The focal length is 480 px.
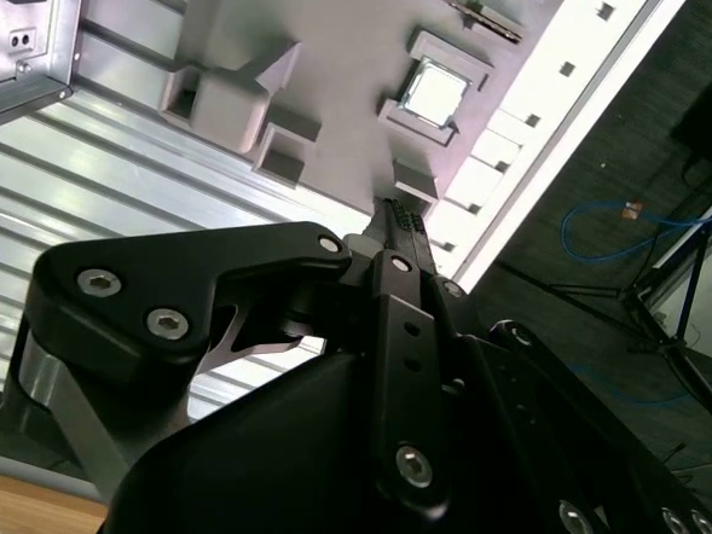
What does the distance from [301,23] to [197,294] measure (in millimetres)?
283

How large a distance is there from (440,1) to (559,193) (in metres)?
1.090

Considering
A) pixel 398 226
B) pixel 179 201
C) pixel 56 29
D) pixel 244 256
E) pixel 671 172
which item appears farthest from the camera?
pixel 671 172

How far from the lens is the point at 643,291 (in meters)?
1.327

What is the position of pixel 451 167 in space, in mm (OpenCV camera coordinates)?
(72, -76, 361)

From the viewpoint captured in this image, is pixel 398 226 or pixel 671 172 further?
pixel 671 172

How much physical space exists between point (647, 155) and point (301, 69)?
3.888ft

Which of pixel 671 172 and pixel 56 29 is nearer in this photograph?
pixel 56 29

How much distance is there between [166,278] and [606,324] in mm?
1643

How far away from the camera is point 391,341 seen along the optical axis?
0.290 feet

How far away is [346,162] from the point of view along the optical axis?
36.2cm

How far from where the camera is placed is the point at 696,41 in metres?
1.057

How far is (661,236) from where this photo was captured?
1316 millimetres

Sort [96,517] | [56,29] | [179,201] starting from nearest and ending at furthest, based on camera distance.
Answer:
[56,29]
[179,201]
[96,517]

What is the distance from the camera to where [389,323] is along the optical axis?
9.4 centimetres

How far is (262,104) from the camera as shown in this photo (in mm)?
208

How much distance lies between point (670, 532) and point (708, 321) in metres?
1.558

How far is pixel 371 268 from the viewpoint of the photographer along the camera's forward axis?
121 mm

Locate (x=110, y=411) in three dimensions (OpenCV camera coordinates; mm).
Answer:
(-36, 21, 71)

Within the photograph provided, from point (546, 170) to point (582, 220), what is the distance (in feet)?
3.487

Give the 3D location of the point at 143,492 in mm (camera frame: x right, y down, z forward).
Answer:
(-24, 26, 54)

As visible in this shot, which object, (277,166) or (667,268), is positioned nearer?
(277,166)

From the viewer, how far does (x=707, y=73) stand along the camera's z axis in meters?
1.091
